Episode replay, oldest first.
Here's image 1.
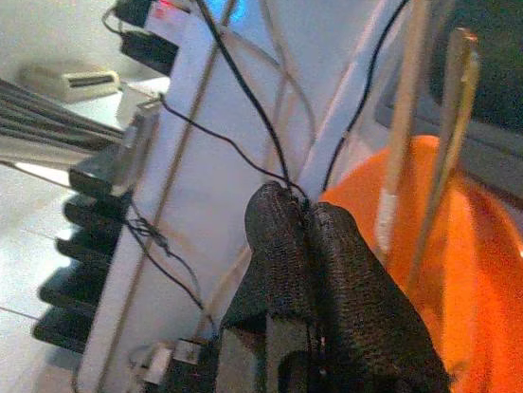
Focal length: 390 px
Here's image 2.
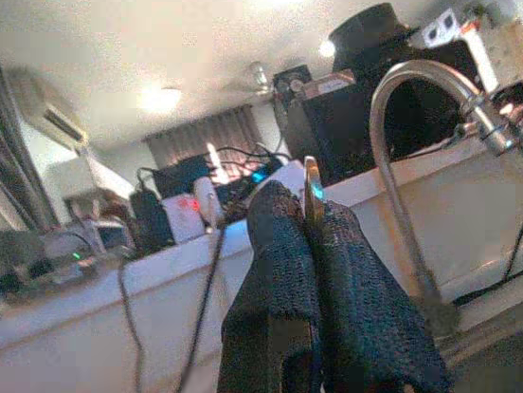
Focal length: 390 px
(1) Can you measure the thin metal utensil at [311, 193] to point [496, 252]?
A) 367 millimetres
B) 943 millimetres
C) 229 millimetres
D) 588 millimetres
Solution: D
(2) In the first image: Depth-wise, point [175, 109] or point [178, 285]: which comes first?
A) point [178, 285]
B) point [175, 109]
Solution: B
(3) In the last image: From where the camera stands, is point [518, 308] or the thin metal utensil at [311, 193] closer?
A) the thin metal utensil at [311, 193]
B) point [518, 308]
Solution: A
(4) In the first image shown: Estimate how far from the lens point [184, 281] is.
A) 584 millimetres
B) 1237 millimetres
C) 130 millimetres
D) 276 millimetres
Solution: A
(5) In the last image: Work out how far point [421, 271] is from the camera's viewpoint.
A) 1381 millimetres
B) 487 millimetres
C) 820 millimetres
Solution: B
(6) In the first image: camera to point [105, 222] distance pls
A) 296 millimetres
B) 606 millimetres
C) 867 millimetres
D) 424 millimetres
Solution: B
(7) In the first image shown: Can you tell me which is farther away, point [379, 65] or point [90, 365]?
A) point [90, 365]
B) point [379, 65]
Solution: A
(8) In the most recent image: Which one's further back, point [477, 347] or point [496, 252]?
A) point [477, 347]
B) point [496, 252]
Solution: B
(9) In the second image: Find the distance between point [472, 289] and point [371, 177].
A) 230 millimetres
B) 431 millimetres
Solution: A
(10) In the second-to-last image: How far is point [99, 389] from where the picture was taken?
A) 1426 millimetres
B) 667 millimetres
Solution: B
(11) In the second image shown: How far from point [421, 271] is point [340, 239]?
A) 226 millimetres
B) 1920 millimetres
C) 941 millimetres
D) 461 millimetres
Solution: D
